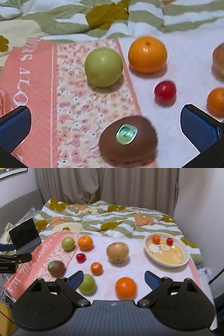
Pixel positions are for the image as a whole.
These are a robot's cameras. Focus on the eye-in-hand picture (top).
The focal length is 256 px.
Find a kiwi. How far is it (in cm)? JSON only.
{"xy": [128, 140], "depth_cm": 24.7}
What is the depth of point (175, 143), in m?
0.281
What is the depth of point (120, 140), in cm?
24.9
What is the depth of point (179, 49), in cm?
43.1
